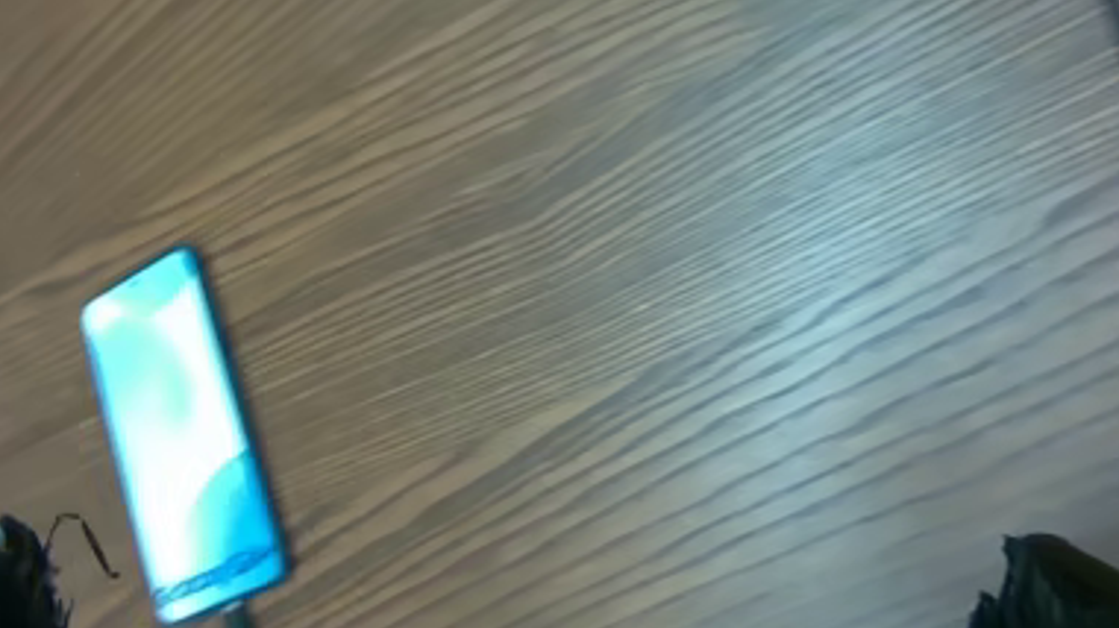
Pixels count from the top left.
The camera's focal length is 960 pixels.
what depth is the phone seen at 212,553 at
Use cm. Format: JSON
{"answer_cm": 41.9}
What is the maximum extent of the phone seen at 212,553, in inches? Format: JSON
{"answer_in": 6.2}
